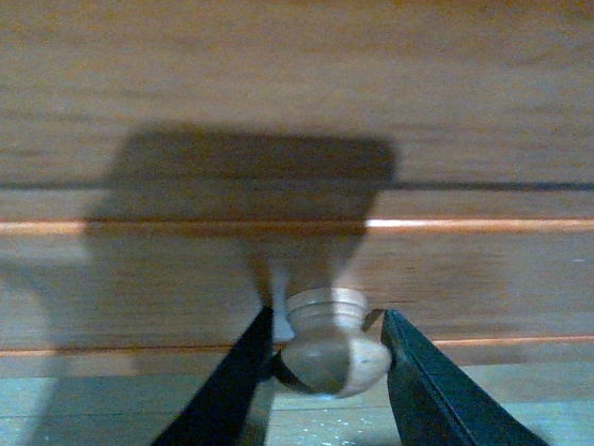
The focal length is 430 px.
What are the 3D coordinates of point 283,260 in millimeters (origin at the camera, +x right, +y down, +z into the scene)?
(-3, 7, 80)

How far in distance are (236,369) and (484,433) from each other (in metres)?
0.040

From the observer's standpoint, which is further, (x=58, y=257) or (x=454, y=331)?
(x=454, y=331)

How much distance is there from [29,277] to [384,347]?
6.9 centimetres

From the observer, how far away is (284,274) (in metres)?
0.084

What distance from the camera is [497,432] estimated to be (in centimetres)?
6.2

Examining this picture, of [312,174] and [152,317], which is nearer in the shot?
[312,174]

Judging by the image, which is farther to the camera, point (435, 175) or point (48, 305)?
point (48, 305)

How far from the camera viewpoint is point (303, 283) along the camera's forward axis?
0.087 metres

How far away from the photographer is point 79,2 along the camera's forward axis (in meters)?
0.050

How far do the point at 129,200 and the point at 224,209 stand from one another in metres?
0.014

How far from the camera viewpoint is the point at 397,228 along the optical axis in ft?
0.240

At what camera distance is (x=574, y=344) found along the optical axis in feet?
0.406

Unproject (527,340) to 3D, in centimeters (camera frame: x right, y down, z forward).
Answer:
(6.5, 3.3, 12.1)

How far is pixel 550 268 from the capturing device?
0.086 meters

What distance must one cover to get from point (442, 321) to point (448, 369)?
0.032 metres

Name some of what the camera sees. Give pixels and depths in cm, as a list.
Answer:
- round knob (330, 351): 8.1 cm

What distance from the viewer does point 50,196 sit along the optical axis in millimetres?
63
